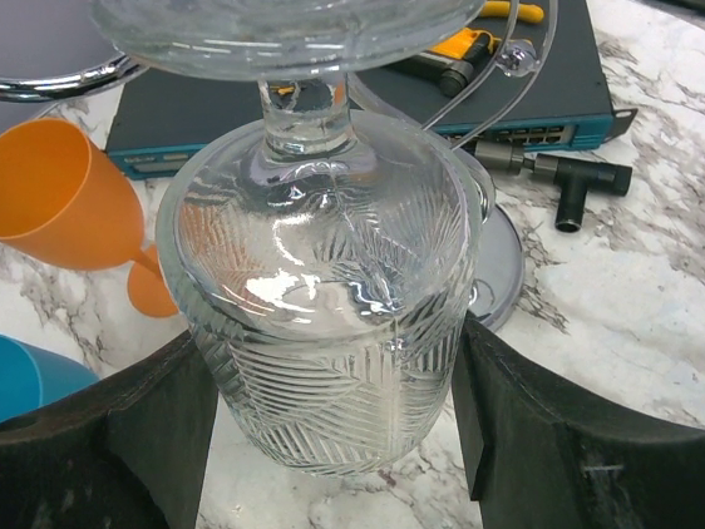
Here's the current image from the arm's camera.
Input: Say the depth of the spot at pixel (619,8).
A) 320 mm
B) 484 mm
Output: B
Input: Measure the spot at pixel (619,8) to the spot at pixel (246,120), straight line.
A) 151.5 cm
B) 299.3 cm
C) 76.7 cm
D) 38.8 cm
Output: D
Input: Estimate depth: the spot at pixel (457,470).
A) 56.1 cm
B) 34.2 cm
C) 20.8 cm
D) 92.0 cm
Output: B
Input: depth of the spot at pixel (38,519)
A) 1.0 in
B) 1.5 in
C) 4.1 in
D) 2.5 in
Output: D
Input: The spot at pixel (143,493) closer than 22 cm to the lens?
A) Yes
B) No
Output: A
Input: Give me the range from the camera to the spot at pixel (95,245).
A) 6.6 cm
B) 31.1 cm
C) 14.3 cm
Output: B
